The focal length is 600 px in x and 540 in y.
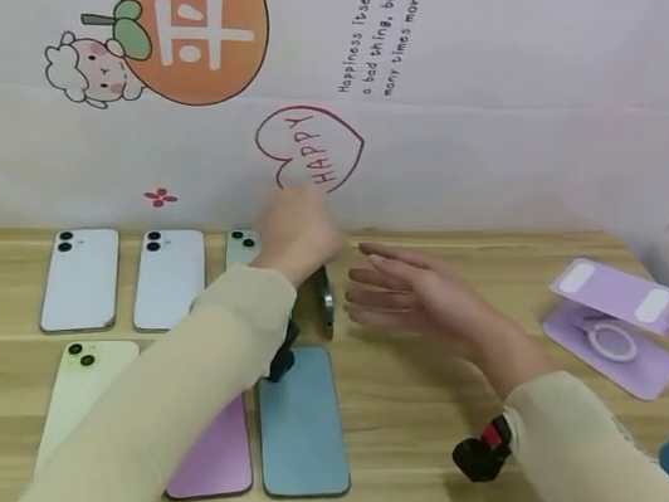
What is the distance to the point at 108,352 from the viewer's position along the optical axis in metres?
0.55

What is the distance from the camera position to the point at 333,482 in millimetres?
509

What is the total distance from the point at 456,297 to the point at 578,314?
0.23 m

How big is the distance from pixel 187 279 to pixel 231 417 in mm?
176

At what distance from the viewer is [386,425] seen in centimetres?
55.1

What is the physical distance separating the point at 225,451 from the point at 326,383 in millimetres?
113

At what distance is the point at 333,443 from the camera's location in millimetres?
529

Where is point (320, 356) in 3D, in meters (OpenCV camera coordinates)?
(-0.015, 0.111, 0.591)

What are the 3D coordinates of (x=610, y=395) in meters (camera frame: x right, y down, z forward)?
(0.263, 0.152, 0.634)

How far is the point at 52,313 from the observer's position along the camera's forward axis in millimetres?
570

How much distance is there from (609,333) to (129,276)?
1.657 feet

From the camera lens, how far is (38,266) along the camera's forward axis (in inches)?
23.88

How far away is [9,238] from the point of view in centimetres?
62.4

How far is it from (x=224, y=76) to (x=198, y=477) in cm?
37.2

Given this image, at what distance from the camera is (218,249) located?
0.68 m

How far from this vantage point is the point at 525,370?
487 millimetres

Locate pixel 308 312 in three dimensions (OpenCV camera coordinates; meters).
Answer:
(-0.027, 0.066, 0.597)

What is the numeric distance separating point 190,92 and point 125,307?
24.8cm
